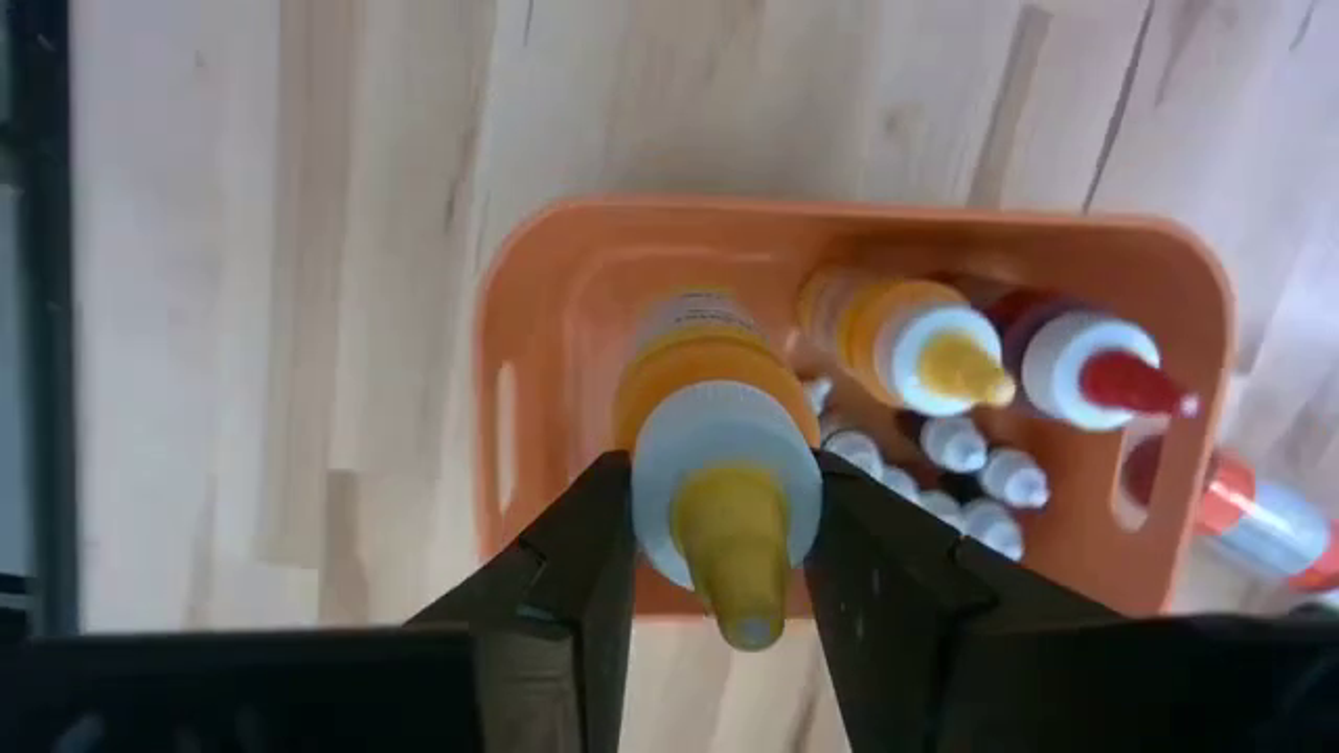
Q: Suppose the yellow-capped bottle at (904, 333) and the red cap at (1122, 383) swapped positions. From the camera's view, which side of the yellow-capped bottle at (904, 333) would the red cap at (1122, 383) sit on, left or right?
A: Left.
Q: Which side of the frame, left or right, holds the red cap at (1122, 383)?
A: Right.
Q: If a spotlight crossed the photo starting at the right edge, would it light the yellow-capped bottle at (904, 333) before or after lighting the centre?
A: Before.
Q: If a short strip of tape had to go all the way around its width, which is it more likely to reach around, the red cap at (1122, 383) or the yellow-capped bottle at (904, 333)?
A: The red cap.
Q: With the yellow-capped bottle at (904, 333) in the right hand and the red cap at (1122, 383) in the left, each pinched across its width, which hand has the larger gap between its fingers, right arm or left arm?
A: Right arm.
